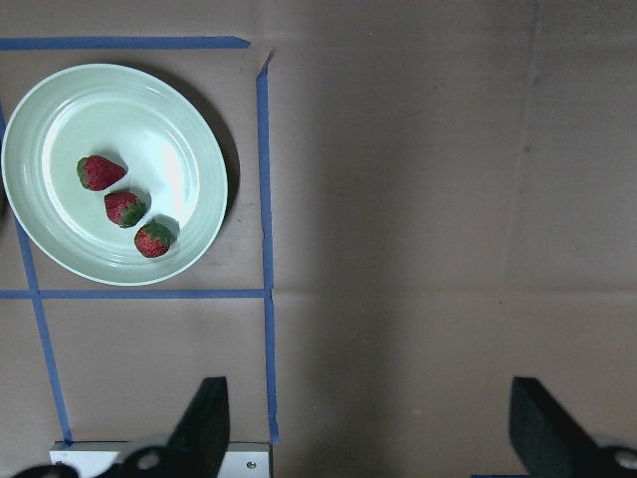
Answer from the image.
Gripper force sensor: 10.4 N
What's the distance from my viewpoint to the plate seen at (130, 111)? ~40.6 cm
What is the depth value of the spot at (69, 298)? ~47.3 cm
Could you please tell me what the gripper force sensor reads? It reads 10.4 N.
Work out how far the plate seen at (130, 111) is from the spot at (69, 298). ~20.6 cm
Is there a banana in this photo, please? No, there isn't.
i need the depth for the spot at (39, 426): ~52.6 cm
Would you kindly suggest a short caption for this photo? Fruit on a plate beside blue tape lines
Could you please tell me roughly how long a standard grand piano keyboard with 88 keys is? A standard 88-key piano keyboard is roughly 1.2 metres long.
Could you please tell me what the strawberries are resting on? The strawberries are resting on a pale green plate.
